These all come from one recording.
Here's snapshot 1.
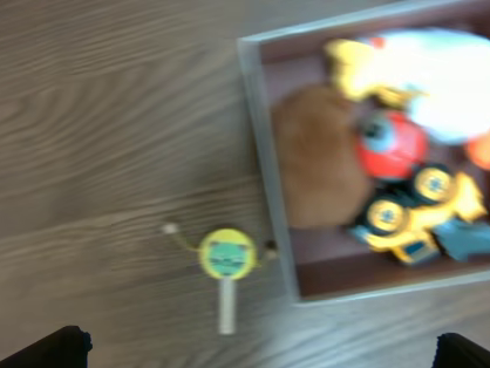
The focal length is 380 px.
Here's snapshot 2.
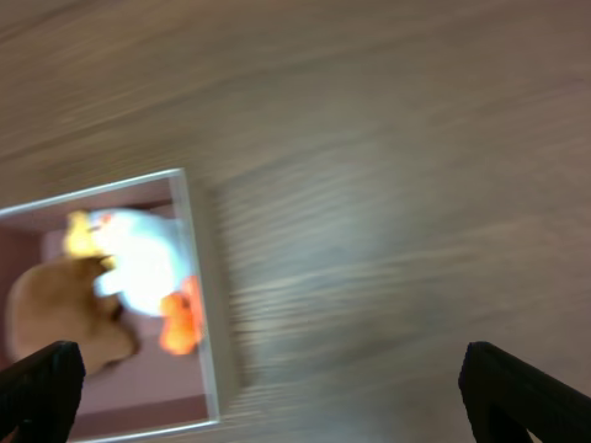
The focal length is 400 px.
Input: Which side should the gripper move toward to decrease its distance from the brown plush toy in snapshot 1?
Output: Right.
